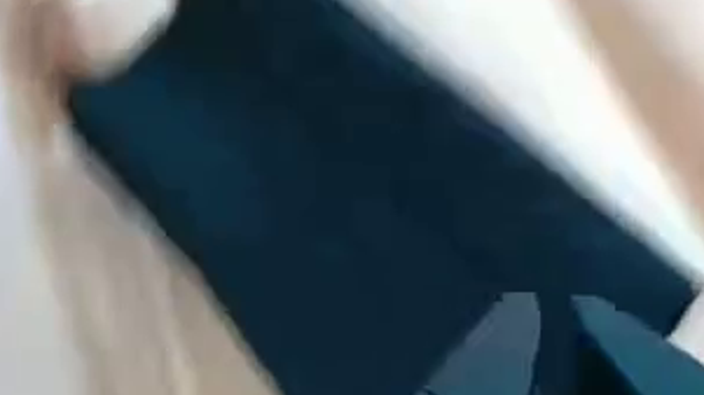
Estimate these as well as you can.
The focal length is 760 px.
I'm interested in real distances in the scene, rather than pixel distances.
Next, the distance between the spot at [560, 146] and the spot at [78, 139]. 8.2 in
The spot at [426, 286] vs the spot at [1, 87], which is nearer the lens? The spot at [426, 286]
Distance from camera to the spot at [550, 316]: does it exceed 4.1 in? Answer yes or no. Yes
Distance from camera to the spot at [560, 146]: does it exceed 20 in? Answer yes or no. No
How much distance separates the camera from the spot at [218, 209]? 12.2 in
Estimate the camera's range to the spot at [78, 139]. 13.8 in
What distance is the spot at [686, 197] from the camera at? 9.3 in
